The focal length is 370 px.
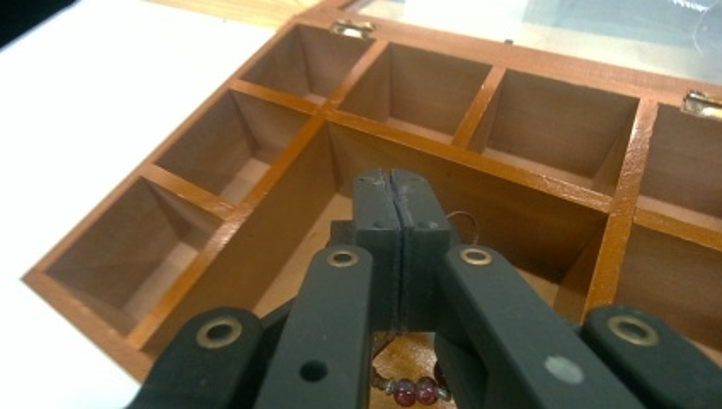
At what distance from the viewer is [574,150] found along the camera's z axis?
189mm

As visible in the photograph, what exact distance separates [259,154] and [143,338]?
5.10 inches

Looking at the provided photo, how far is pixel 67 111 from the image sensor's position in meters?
0.29

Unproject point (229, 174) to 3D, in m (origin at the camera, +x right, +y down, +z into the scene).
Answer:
(-0.077, -0.017, 0.218)

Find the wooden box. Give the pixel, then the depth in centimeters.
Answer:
[257, 191], 15.4 centimeters

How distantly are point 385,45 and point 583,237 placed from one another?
0.14 metres

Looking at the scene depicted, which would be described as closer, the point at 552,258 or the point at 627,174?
the point at 627,174

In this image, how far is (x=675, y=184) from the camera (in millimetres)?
176

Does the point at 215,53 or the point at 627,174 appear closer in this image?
the point at 627,174

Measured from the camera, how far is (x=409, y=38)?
200 millimetres

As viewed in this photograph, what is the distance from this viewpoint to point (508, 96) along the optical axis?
0.19m

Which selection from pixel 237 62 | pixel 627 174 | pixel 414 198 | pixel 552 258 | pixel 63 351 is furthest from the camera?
pixel 237 62

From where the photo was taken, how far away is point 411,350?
0.16m

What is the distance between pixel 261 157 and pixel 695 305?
0.718 feet

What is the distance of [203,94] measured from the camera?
28.3 cm

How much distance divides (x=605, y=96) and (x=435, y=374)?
140mm

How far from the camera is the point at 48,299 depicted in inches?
5.49

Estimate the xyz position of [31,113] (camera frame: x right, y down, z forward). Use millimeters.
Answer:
(-268, -74, 300)
